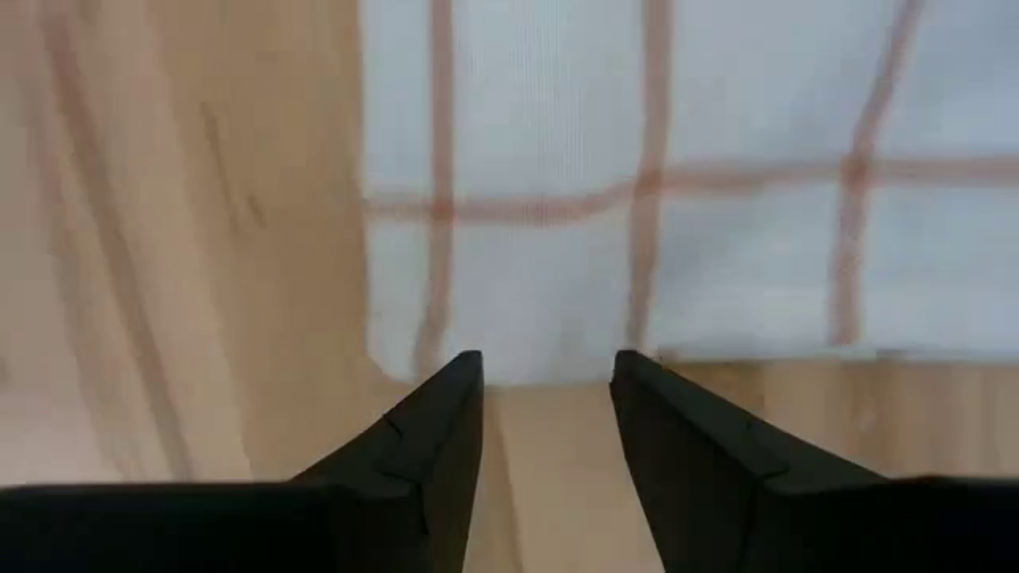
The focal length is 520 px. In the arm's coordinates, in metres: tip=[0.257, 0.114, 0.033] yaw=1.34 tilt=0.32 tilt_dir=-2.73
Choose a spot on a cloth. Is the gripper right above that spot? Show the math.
Cloth: pixel (694, 180)
Where the gripper would land: (573, 335)
Error right in the picture ≈ 0.034 m
Error up in the picture ≈ 0.045 m
Picture right, in the arm's axes = (cos(yaw), sin(yaw)) = (cos(1.34), sin(1.34)) = (0.229, 0.973)
Picture up, in the arm's axes = (-sin(yaw), cos(yaw)) = (-0.973, 0.229)
Move = error right × picture right + error up × picture up = 0.034 × (0.229, 0.973) + 0.045 × (-0.973, 0.229) = (-0.036, 0.043) m
New position = tip + move = (0.257, 0.114) + (-0.036, 0.043) = (0.221, 0.157) m
Length of the move = √((-0.036)² + 0.043²) = 0.056 m
Lined up (within 0.02 m)? 0.056 ≥ 0.02, so no
